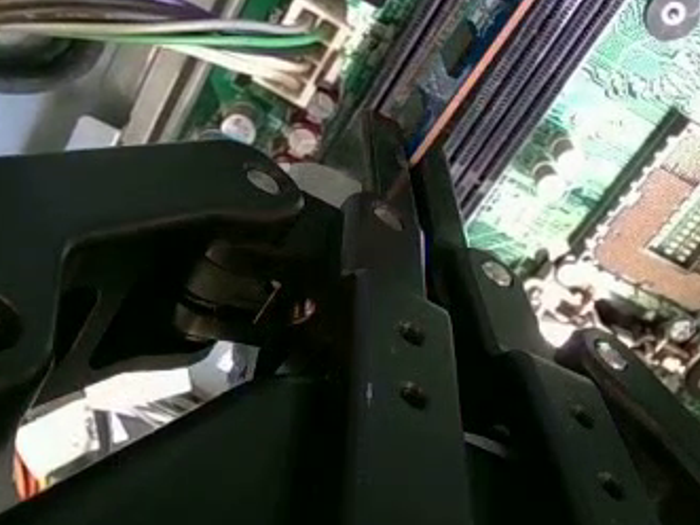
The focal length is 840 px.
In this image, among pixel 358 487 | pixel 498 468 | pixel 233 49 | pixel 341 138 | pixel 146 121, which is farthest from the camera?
pixel 146 121

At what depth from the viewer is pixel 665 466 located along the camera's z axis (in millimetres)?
103

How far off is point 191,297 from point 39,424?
0.109 meters

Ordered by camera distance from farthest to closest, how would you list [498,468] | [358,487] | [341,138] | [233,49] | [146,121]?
[146,121]
[341,138]
[233,49]
[498,468]
[358,487]

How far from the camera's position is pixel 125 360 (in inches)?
4.07

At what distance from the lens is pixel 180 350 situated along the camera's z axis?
0.354ft

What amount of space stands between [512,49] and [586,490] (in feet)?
0.371

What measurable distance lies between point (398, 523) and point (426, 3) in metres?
0.124

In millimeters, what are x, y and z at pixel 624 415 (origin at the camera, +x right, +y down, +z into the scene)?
(35, 19, 108)

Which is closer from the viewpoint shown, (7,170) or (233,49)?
(7,170)

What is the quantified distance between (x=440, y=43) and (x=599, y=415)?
0.324ft

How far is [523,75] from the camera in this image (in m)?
0.176

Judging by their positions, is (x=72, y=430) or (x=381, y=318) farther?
(x=72, y=430)

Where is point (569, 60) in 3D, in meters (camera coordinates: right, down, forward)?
(0.046, -0.043, 0.173)

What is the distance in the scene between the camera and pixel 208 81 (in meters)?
0.182

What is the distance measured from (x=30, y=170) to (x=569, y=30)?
0.395ft

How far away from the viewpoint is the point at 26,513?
0.207 feet

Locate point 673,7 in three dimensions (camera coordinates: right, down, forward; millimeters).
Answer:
(69, -54, 173)

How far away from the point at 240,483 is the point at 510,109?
0.126 m

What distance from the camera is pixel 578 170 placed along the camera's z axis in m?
0.194

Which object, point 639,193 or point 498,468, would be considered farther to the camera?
point 639,193

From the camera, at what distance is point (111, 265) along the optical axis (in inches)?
3.54

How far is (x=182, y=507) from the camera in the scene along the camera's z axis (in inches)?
2.71
